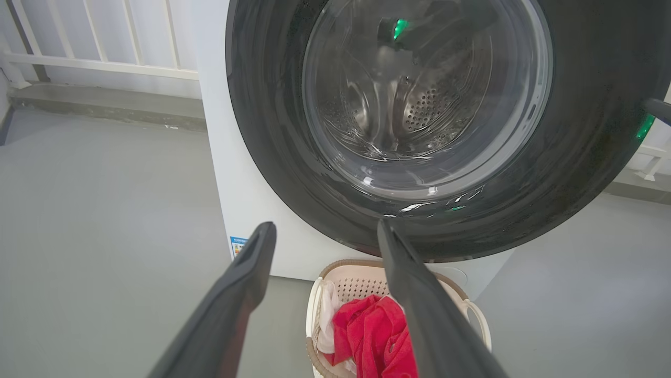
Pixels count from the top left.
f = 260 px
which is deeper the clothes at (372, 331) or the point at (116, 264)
The point at (116, 264), by depth.
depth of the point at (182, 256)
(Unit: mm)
Roughly 649 mm.
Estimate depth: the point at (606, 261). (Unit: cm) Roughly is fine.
The depth is 98 cm.
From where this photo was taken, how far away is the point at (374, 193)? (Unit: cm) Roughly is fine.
47 cm, roughly.
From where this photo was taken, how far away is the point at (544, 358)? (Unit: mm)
Looks like 610 mm.
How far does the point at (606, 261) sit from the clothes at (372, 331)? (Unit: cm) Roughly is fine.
Close to 115 cm.
